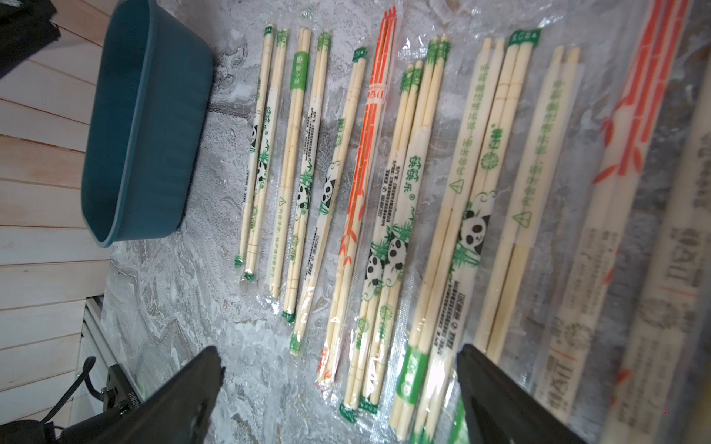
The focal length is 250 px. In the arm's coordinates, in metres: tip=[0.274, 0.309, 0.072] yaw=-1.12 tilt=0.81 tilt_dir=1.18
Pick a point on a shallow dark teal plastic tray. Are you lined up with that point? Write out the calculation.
Shallow dark teal plastic tray: pixel (154, 82)
Where the gripper would land, going straight down: (403, 323)
Error right in the picture ≈ -0.214 m
Error up in the picture ≈ 0.182 m
Picture right, in the arm's axes = (cos(yaw), sin(yaw)) = (cos(-1.12), sin(-1.12)) = (0.436, -0.900)
Picture up, in the arm's axes = (-sin(yaw), cos(yaw)) = (0.900, 0.436)
Move = error right × picture right + error up × picture up = -0.214 × (0.436, -0.900) + 0.182 × (0.900, 0.436) = (0.070, 0.272) m
New position = tip + move = (0.274, 0.309) + (0.070, 0.272) = (0.344, 0.581) m
Distance to move = √(0.070² + 0.272²) = 0.281 m
Lined up (within 0.02 m)? 0.281 ≥ 0.02, so no
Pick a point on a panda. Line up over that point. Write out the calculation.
Panda: pixel (398, 247)
Where the gripper would land, going straight down: (403, 323)
Error right in the picture ≈ 0.000 m
Error up in the picture ≈ 0.041 m
Picture right, in the arm's axes = (cos(yaw), sin(yaw)) = (cos(-1.12), sin(-1.12)) = (0.436, -0.900)
Picture up, in the arm's axes = (-sin(yaw), cos(yaw)) = (0.900, 0.436)
Move = error right × picture right + error up × picture up = 0.000 × (0.436, -0.900) + 0.041 × (0.900, 0.436) = (0.037, 0.018) m
New position = tip + move = (0.274, 0.309) + (0.037, 0.018) = (0.311, 0.327) m
Distance to move = √(0.037² + 0.018²) = 0.041 m
Lined up before moving (within 0.02 m)? 0.041 ≥ 0.02, so no
